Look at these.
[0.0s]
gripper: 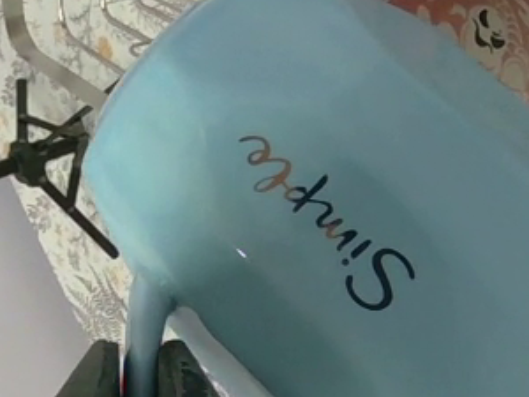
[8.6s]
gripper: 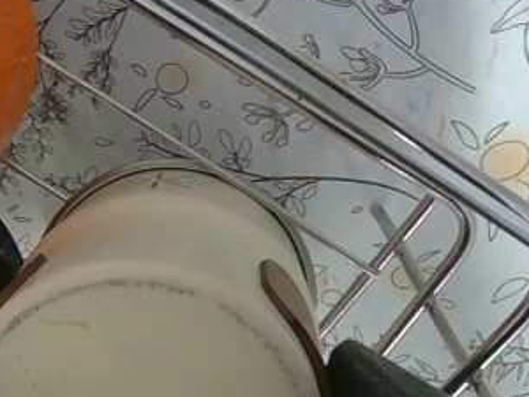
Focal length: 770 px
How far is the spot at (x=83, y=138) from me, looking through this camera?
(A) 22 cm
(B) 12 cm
A
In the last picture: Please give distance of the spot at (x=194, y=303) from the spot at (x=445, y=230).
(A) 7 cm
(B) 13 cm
B
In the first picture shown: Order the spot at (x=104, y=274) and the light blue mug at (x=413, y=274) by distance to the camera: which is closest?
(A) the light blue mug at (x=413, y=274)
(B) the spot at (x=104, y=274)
A
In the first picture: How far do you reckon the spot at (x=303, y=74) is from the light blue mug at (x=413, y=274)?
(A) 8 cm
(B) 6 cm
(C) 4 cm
C
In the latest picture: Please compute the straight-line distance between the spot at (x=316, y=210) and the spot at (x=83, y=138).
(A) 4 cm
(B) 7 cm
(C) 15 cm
B
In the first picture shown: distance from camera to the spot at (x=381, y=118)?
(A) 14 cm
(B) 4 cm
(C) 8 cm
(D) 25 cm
A
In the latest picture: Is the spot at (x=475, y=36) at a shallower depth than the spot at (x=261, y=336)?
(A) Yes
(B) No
B
